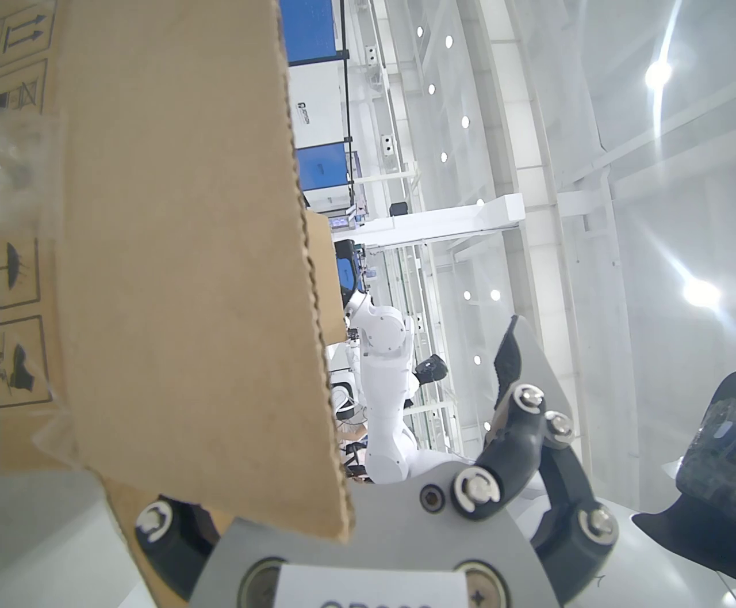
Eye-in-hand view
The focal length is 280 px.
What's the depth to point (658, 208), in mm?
Somewhere near 3312 mm.
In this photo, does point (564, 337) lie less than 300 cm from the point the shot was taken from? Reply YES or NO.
NO
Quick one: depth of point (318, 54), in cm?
Close to 238.9 cm.
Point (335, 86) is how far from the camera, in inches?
Around 109.4 in.
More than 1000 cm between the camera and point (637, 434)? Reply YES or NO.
NO
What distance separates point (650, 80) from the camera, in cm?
289.9 cm.
